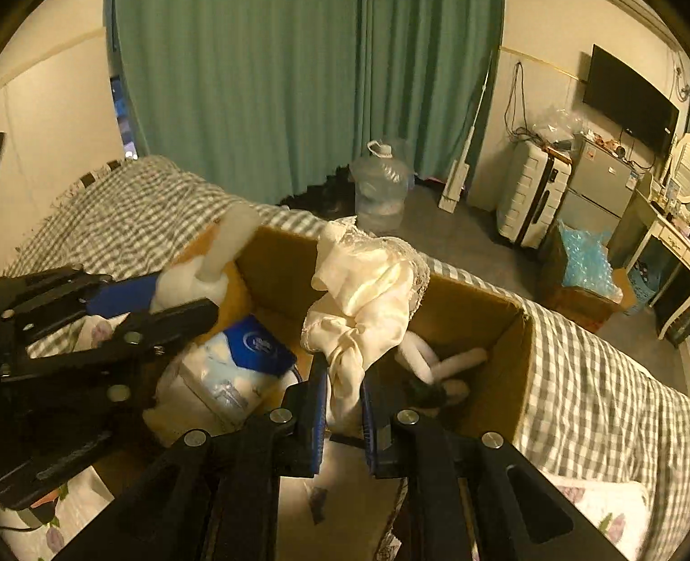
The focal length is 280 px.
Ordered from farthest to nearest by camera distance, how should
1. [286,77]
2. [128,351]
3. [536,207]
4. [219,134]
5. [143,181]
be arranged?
[536,207], [286,77], [219,134], [143,181], [128,351]

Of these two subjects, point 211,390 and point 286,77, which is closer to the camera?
point 211,390

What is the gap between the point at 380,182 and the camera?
133.2 centimetres

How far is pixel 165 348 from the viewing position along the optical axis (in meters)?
0.092

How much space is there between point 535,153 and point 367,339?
1.463 metres

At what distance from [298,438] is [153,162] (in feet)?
2.543

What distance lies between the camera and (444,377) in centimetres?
15.9

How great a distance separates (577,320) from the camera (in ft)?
3.281

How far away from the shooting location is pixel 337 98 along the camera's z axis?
150.6 centimetres

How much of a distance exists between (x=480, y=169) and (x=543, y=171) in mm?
596

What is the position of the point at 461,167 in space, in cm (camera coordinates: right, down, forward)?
(74.1, -72.4, 157.3)

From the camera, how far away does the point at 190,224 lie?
36.8 centimetres

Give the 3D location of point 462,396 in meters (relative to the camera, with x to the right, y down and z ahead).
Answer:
(0.076, 0.074, 0.157)

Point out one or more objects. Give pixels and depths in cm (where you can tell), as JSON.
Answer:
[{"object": "water jug", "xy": [381, 186]}, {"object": "blue-and-white soft pack", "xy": [235, 367], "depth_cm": 16.0}, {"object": "cream lace-trimmed cloth", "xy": [365, 304]}, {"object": "white plush toy", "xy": [438, 367], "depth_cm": 16.1}, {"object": "floral cover", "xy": [600, 516]}, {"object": "white suitcase", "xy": [530, 200], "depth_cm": 119.3}]

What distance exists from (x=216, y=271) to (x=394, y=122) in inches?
79.34

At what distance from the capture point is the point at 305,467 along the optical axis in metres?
0.060

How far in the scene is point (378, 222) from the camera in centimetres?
146.7

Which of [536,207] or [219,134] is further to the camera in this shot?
[536,207]
